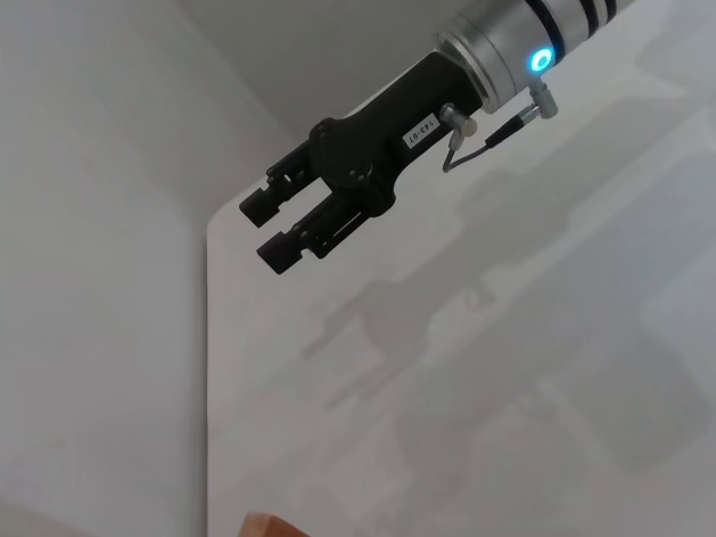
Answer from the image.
Judging by depth only, is point (463, 317) nearer to the viewer than point (297, 271)? Reply YES or NO.

YES

Quick one: depth of point (230, 171), in mm?

920

Estimate the camera's range to point (713, 468). Use mm.

339

If I drew a straight line from point (297, 271) to point (230, 171), how long would it be, in mm?

345

